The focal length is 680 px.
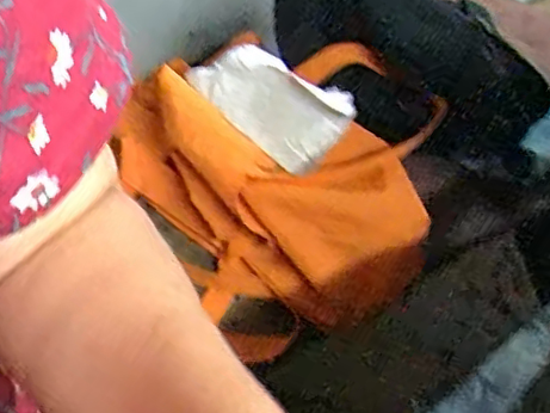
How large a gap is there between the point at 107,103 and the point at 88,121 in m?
0.01

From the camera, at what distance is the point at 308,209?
551mm

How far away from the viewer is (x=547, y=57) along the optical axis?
0.81 m

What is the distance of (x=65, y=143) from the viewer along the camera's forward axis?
0.25 meters

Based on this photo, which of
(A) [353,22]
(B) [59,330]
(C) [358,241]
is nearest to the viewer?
(B) [59,330]

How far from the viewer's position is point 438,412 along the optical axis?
0.912ft

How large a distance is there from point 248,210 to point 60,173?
31.6 cm

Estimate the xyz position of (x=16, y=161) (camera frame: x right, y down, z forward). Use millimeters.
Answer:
(-89, -15, 234)

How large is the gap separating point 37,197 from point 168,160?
38.4 cm

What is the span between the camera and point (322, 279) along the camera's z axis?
1.874 ft

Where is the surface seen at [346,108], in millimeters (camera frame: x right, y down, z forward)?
(61, -84, 582)

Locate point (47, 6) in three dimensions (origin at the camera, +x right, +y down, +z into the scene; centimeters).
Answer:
(-7.6, -6.7, 22.6)

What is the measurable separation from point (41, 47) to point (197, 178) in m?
0.36

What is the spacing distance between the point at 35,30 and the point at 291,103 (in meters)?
0.39

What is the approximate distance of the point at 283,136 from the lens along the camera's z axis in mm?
609

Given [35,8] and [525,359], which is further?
[525,359]

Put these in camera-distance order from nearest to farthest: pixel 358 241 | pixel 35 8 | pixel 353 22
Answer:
pixel 35 8
pixel 358 241
pixel 353 22

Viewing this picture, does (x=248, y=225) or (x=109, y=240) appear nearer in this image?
(x=109, y=240)

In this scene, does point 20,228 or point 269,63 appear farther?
point 269,63

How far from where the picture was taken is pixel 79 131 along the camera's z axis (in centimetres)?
26.1

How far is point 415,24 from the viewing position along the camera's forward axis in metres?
0.62

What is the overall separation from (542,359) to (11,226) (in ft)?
0.75

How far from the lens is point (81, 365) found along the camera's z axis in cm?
24.1
